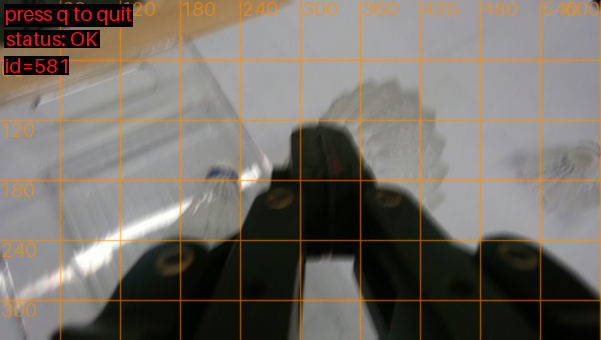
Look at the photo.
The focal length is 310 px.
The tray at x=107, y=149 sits 0.272 metres from the camera.
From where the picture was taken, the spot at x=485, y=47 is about 0.370 metres away.
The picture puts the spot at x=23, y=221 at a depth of 0.242 metres.
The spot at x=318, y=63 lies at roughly 0.336 metres from the camera.
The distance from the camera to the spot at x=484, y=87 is 0.345 metres.
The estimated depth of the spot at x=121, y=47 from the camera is 0.338 metres.
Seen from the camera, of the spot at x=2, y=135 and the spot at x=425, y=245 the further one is the spot at x=2, y=135.
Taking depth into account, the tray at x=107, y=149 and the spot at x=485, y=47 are 0.431 metres apart.
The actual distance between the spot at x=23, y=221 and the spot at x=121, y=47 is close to 0.204 metres.
